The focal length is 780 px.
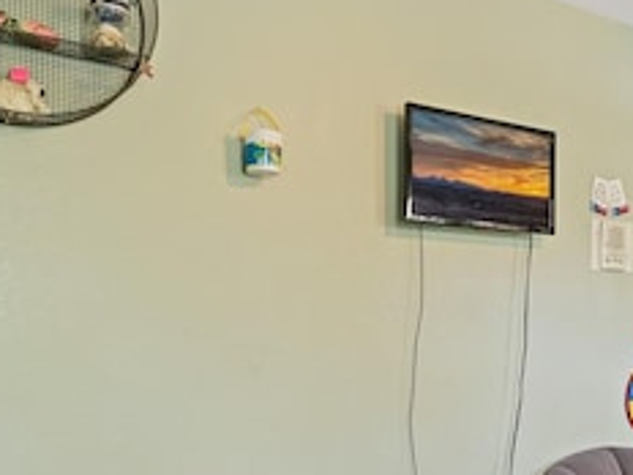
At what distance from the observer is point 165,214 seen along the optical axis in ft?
9.11

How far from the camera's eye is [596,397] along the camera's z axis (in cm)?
358

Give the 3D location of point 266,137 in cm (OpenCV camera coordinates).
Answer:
(-14, -33, 286)

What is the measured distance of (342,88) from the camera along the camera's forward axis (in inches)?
123

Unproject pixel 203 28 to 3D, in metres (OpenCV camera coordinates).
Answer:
(-0.34, -0.69, 2.91)

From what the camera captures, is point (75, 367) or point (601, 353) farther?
point (601, 353)

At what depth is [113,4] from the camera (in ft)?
8.98

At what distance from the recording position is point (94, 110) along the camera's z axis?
106 inches

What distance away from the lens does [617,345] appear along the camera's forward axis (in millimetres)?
3679

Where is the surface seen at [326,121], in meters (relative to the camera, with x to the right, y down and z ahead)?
(0.06, -0.42, 3.07)

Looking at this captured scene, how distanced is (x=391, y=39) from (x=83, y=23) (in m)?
1.14

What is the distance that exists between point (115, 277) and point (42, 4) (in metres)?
0.83

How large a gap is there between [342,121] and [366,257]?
0.53m

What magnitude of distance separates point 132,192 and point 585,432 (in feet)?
7.49

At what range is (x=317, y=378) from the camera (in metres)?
2.95

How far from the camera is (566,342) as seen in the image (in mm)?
3520

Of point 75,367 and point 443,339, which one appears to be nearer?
point 75,367

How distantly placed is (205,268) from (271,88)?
700 millimetres

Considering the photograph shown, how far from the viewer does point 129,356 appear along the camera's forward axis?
8.77 ft

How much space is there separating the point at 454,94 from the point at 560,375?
1369 millimetres
